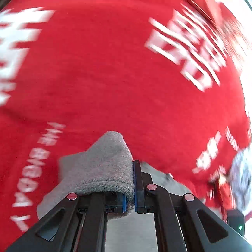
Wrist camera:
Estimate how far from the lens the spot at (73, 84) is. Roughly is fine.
The depth is 26 cm.
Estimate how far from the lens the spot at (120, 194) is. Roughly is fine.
The depth is 7 cm.
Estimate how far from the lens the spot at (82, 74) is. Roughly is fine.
The depth is 25 cm.
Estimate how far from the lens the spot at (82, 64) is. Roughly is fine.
The depth is 24 cm.
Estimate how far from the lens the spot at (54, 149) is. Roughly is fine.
The depth is 24 cm.
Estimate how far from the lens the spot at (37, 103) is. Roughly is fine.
The depth is 25 cm.
